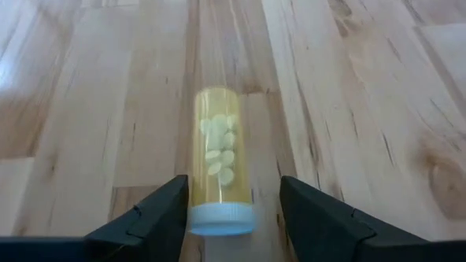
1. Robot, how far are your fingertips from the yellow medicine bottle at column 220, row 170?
1.5 cm
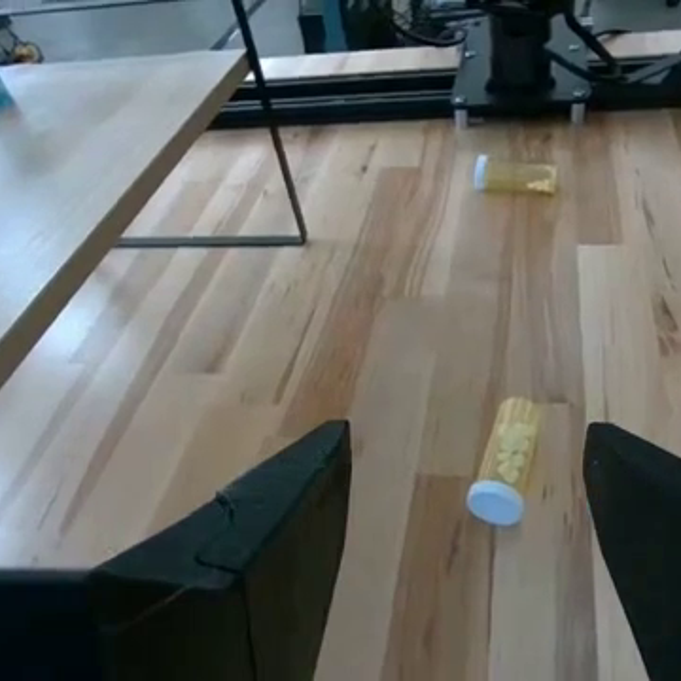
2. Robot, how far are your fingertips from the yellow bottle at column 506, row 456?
20.8 cm
